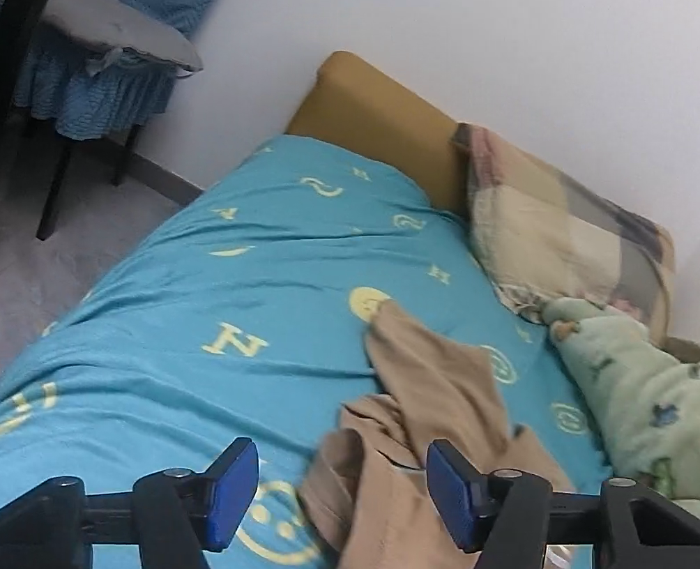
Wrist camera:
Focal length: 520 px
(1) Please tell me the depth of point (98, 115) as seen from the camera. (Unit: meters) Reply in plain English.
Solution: I'd estimate 0.860 metres.
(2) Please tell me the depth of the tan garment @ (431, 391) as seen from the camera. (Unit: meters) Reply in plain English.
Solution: I'd estimate 0.467 metres.
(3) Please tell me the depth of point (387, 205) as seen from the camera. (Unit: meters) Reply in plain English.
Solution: I'd estimate 0.926 metres.
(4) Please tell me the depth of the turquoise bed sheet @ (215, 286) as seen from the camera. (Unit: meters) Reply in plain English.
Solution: I'd estimate 0.465 metres.
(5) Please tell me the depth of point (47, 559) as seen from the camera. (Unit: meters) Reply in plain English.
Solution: I'd estimate 0.059 metres.
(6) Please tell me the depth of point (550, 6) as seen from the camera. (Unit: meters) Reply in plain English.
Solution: I'd estimate 1.067 metres.
